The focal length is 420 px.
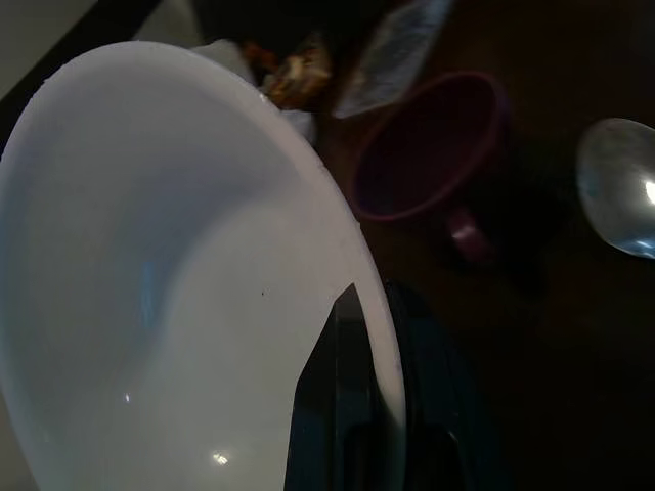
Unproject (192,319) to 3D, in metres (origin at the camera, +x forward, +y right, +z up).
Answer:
(0.145, -0.047, -0.028)

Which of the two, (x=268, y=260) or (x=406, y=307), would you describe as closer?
(x=406, y=307)

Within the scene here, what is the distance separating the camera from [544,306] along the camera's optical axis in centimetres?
20.4

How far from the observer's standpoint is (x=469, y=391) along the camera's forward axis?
68 millimetres

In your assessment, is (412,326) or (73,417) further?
(73,417)

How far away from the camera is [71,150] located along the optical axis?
12.5cm

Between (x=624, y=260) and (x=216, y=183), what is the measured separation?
0.181m

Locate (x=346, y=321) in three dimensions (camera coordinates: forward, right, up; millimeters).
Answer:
(78, 4, -15)

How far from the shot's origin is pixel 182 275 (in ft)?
0.476

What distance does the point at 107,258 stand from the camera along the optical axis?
15.2 cm

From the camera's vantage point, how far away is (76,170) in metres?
0.131

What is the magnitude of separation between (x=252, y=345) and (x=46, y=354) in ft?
0.282

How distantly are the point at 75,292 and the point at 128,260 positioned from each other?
0.025m

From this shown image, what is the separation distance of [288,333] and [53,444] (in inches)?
4.11

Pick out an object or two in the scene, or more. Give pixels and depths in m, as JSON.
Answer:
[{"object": "white bowl", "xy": [154, 286], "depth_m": 0.152}]

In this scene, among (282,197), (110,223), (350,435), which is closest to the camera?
(350,435)

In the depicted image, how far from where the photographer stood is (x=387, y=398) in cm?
6.9

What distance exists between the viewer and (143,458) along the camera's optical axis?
147 mm
